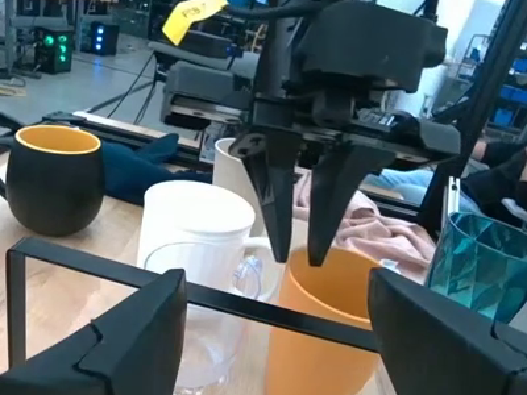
Relative to the gripper's fingertips, which is closer, the white mug near (198, 212) or the dark mug near (50, 191)?
[A] the white mug [B] the dark mug
Answer: A
vertically in the picture, does the dark mug near (50, 191) go down or up to reach the cup near (493, 265)?
[A] down [B] up
Answer: A
State whether the white mug near (198, 212) lies to the right or left of the cup near (493, 265) as seen in the image.
[A] left [B] right
Answer: A
